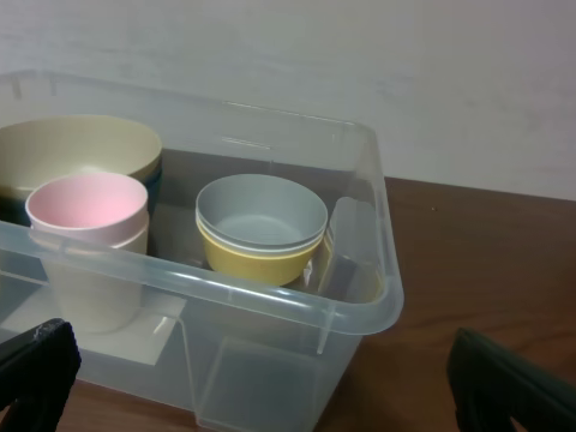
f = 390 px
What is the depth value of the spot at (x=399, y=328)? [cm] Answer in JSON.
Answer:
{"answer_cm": 34.2}
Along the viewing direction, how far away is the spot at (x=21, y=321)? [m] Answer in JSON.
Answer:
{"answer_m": 0.227}
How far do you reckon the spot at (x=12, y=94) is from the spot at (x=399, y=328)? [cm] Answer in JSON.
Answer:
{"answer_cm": 43.7}
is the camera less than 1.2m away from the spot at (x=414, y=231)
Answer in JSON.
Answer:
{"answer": true}
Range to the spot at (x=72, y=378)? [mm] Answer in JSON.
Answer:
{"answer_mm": 92}
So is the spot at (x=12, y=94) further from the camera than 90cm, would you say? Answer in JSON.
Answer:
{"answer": false}
